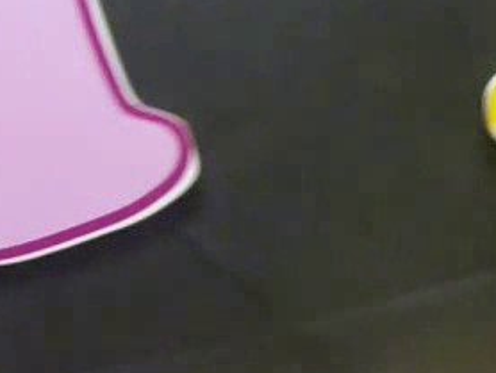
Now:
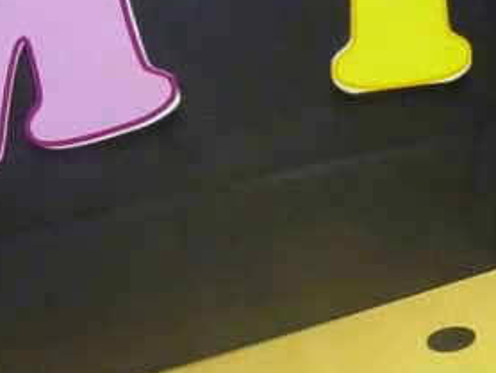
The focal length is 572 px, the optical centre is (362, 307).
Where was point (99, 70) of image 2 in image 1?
[45, 118]
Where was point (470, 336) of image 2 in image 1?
out of view
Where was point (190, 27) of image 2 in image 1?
[211, 28]
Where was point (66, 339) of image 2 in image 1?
out of view
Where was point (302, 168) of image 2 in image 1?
[434, 287]
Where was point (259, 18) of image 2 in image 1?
[347, 7]
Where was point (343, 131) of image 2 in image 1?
out of view
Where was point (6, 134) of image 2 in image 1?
out of view
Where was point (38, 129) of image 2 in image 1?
out of view
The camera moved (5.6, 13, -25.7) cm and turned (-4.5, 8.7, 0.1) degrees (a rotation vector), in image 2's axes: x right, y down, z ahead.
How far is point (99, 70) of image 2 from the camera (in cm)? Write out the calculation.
Same point in image 1: (45, 118)
Lens distortion: too large to triangulate
Depth ≈ 46.2 cm
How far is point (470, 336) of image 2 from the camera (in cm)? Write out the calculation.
Same point in image 1: out of view, so can't triangulate
Depth ≈ 63.6 cm
